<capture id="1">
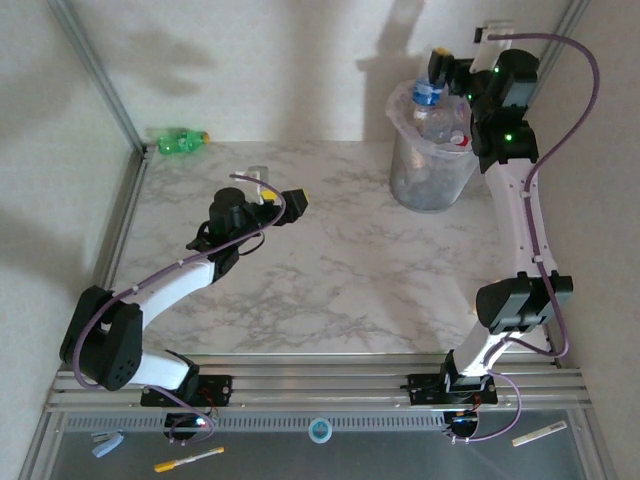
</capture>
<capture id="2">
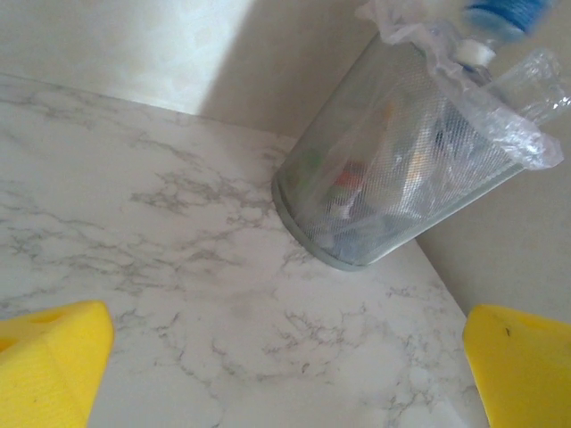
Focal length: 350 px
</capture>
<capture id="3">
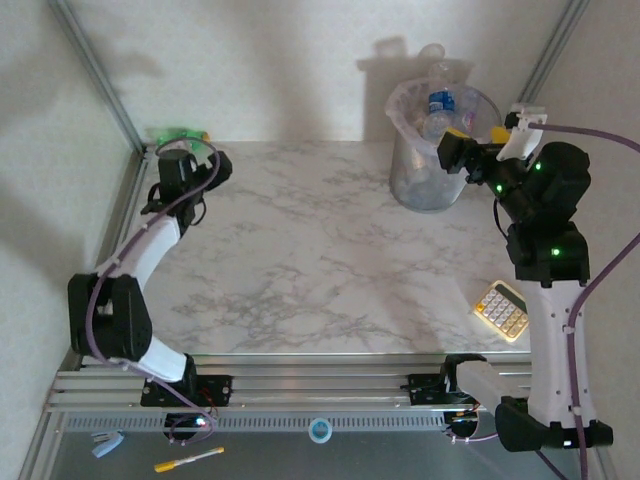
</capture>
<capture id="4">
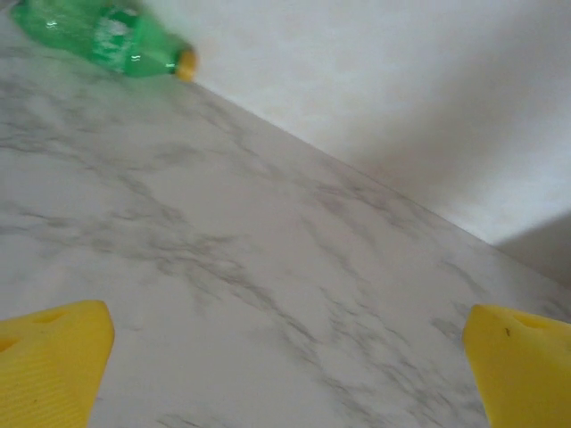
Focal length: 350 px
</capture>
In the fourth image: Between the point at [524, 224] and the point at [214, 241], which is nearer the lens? The point at [214, 241]
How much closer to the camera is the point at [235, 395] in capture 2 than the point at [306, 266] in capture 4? 5.6cm
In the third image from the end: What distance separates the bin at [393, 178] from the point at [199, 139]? About 27.9cm
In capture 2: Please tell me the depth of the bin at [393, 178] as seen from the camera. About 39.7cm
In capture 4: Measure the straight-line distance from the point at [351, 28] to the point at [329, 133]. About 13.1cm
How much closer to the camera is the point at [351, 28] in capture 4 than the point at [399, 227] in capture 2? 12.6cm
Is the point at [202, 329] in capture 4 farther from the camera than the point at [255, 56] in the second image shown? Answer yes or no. No
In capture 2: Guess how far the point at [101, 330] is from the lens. About 9.1cm
